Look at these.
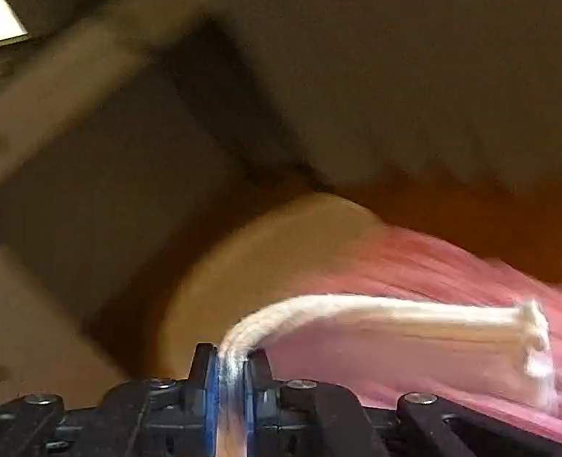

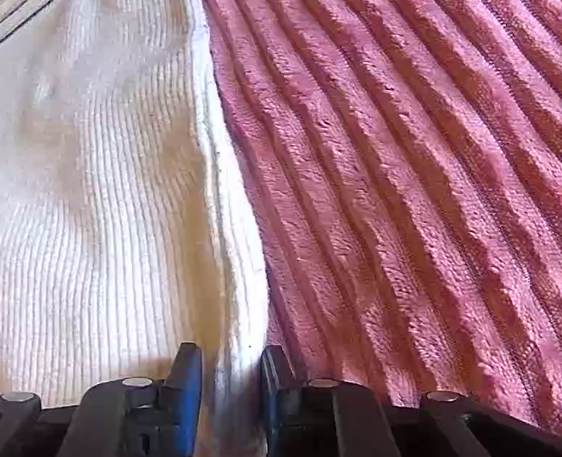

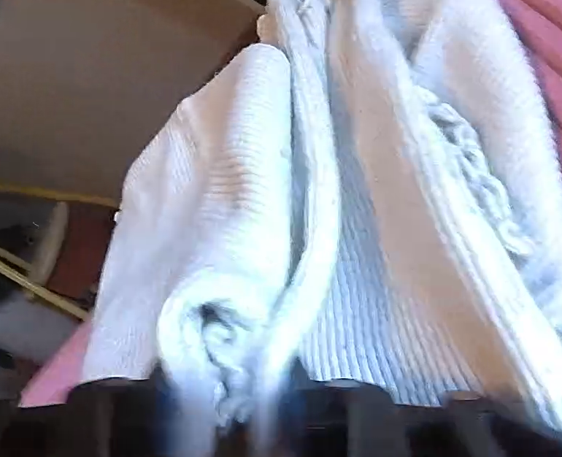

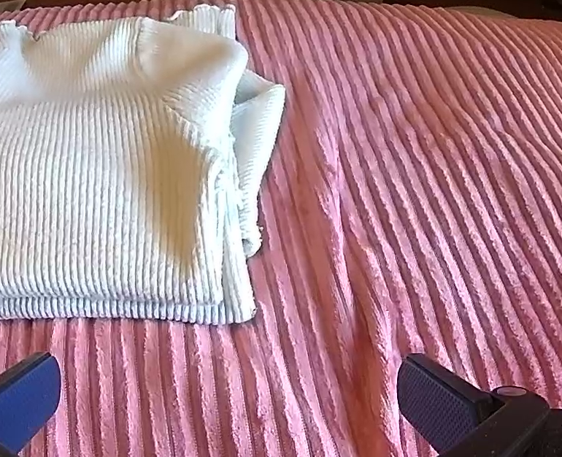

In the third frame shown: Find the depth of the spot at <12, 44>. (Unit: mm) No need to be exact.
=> 1480 mm
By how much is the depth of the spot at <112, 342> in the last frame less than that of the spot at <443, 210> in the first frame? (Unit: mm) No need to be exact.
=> 865 mm
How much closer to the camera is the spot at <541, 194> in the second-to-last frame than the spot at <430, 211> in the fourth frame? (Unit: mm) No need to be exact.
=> 213 mm
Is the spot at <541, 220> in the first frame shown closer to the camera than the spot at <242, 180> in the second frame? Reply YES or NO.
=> NO
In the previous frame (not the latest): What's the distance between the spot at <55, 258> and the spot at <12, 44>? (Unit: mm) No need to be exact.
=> 731 mm
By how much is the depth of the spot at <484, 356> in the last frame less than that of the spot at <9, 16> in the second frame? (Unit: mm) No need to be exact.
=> 60 mm
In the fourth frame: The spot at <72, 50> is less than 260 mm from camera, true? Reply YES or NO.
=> NO
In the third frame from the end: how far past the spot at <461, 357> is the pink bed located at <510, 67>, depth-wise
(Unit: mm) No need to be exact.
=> 23 mm
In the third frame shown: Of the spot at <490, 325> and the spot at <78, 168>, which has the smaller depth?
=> the spot at <490, 325>
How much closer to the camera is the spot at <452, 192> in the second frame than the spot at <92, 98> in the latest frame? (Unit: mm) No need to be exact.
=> 186 mm
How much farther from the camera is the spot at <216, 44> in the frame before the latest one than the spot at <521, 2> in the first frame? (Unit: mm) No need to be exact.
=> 909 mm
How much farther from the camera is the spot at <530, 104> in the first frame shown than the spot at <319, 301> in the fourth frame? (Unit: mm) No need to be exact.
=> 526 mm
